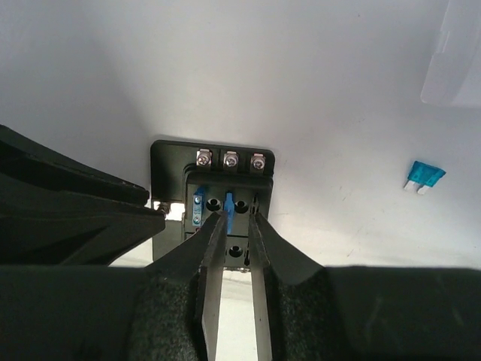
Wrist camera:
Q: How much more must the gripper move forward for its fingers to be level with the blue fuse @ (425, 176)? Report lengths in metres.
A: 0.035 m
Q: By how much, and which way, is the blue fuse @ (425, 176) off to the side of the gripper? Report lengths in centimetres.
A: 11.6 cm to the right
